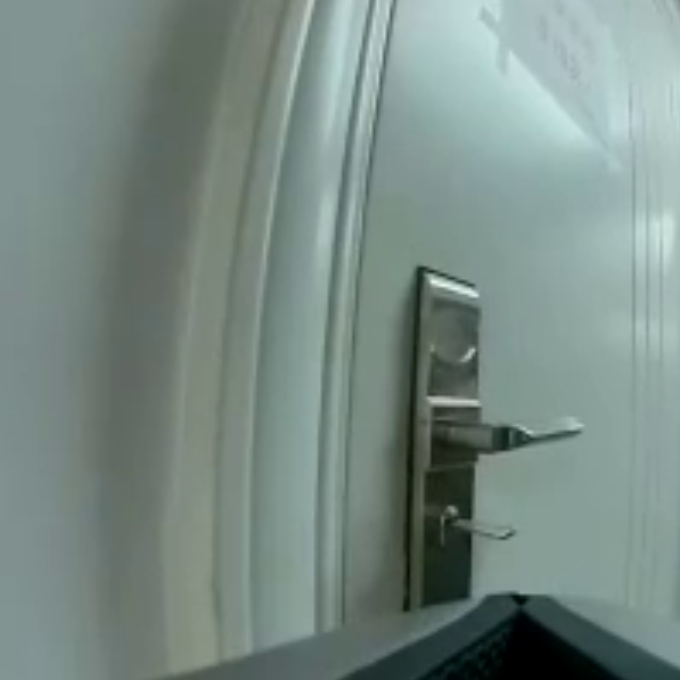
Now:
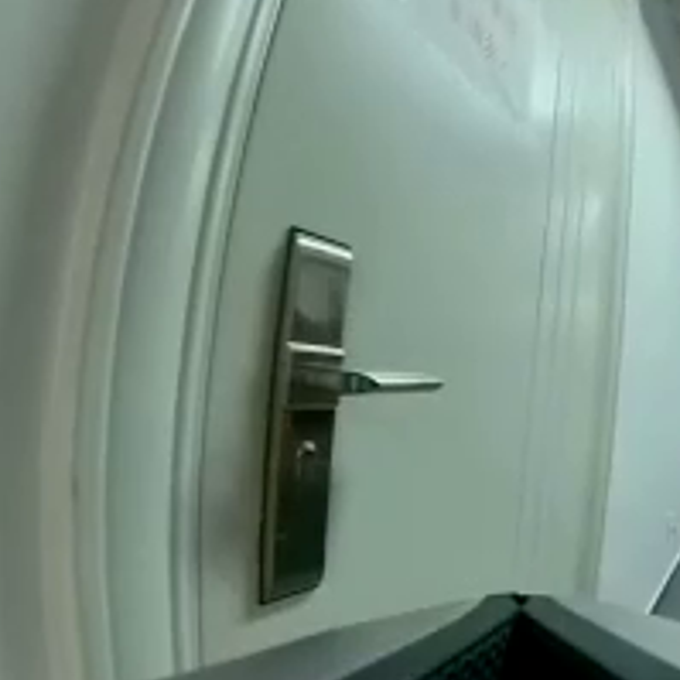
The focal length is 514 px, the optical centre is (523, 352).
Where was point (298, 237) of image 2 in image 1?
[427, 278]
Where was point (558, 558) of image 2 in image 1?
[660, 598]
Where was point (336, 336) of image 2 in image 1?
[471, 384]
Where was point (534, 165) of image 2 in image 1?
[620, 187]
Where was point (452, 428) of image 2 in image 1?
[569, 473]
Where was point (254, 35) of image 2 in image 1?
[369, 56]
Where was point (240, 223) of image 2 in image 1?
[369, 268]
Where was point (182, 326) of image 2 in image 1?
[320, 388]
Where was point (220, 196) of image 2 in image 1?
[349, 236]
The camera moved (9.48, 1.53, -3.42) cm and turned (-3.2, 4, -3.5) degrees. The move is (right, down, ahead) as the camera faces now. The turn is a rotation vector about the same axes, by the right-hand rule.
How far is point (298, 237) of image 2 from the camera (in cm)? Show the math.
Same point in image 1: (427, 278)
Lens distortion: too large to triangulate
Estimated depth ≈ 41.1 cm
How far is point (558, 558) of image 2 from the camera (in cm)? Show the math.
Same point in image 1: (660, 598)
Lens distortion: too large to triangulate
Estimated depth ≈ 100.2 cm
